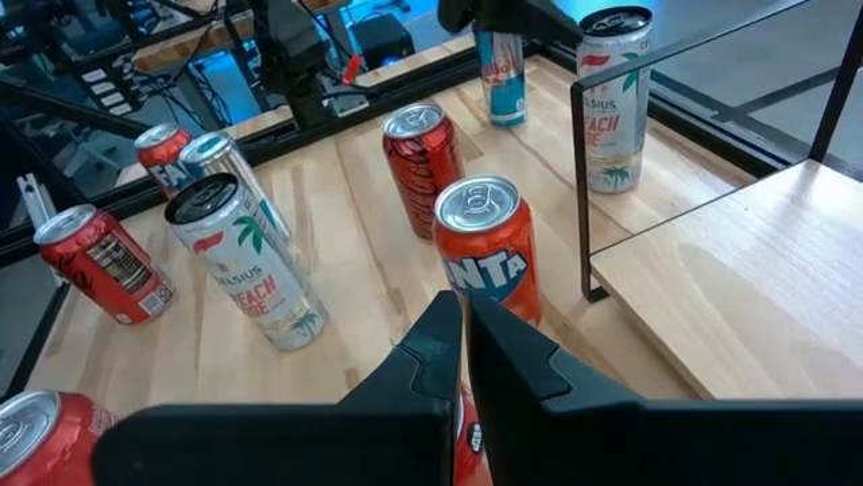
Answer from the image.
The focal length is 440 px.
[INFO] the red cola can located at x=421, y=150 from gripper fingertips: 271 mm
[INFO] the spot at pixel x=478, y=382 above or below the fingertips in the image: Below
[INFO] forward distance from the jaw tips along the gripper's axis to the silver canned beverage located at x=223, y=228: 181 mm
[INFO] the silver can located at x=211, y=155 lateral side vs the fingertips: Left
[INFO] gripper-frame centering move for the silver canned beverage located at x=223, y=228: Left 150 mm, then down 40 mm
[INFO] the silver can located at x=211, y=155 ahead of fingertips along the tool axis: 316 mm
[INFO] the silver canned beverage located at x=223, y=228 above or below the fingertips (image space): Above
